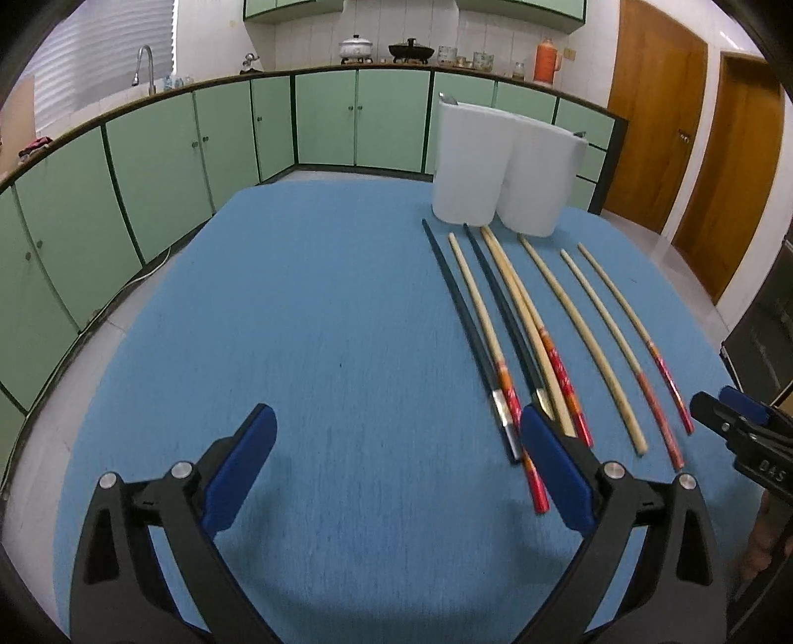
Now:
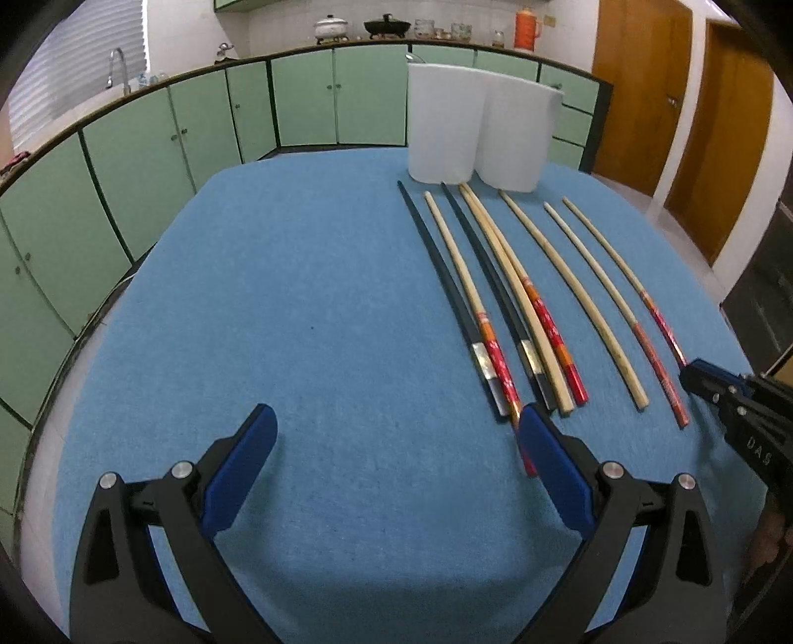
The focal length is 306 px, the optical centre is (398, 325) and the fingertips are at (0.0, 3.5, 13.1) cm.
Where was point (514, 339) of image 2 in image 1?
[529, 387]
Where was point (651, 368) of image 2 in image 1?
[651, 415]
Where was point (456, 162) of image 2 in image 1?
[479, 205]
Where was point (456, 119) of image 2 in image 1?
[484, 164]
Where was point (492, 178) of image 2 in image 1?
[513, 222]
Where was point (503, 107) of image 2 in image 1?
[530, 154]
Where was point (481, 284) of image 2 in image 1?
[501, 332]
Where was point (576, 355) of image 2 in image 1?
[584, 403]
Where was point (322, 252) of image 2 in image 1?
[345, 285]
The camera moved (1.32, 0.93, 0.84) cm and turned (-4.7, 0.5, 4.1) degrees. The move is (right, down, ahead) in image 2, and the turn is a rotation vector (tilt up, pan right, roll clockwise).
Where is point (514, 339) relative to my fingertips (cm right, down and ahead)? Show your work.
Match in image 1: (529, 387)
Lens distortion: too large to triangulate
Depth by eye ≈ 15.4 cm
Right of the camera ≈ 6.2 cm
Down from the camera ≈ 0.8 cm
From the fingertips = (right, down, depth) - fingertips = (6.2, 0.8, 15.4) - (0.0, 3.5, 13.1) = (6.2, -2.7, 2.3) cm
Between the fingers? no
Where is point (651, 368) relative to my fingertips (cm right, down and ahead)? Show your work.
Match in image 1: (651, 415)
Lens distortion: too large to triangulate
Depth by eye ≈ 14.1 cm
Right of the camera ≈ 15.8 cm
Down from the camera ≈ 2.7 cm
From the fingertips = (right, down, depth) - fingertips = (15.8, 2.7, 14.1) - (0.0, 3.5, 13.1) = (15.8, -0.8, 1.0) cm
Between the fingers? no
